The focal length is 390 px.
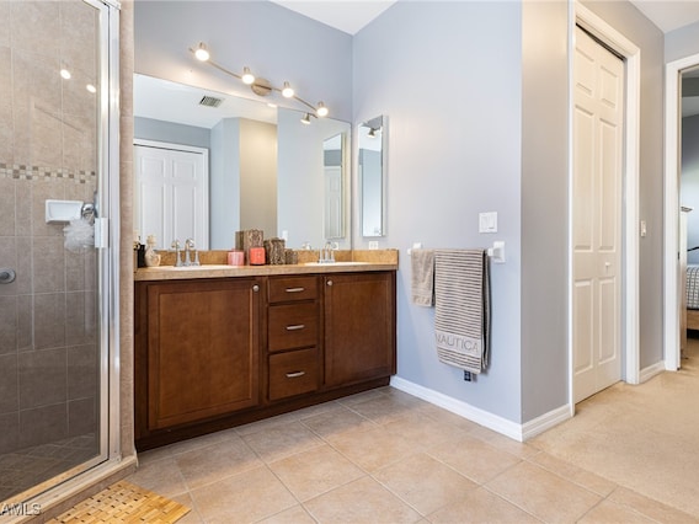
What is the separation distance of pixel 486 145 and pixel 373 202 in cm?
99

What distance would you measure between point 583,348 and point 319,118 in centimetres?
242

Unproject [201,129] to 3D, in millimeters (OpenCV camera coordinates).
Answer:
(-942, -840, 2474)

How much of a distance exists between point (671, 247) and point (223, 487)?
139 inches

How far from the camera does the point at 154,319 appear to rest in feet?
6.00

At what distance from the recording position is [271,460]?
1795 mm

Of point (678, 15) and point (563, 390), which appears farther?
point (678, 15)

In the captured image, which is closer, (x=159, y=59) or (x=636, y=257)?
(x=159, y=59)

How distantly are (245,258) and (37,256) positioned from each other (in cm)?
110

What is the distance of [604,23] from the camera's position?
2.51 metres

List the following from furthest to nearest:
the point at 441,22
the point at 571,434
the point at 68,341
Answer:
the point at 441,22 > the point at 571,434 > the point at 68,341

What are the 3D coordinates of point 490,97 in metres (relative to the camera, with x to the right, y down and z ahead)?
(0.76, -0.89, 2.11)

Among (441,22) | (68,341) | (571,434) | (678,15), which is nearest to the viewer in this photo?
(68,341)

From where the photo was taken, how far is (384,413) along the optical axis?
232 cm

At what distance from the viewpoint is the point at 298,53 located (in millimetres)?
2851

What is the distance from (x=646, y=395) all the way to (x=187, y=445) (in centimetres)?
283

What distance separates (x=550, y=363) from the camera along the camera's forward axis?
2.14m

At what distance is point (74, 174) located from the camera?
167 centimetres

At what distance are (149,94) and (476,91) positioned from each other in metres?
1.89

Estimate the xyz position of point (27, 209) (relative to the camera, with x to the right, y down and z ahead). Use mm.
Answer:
(-1374, -224, 1664)

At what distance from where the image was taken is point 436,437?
2.01m

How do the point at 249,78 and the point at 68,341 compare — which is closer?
the point at 68,341

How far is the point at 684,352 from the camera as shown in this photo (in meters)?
3.46
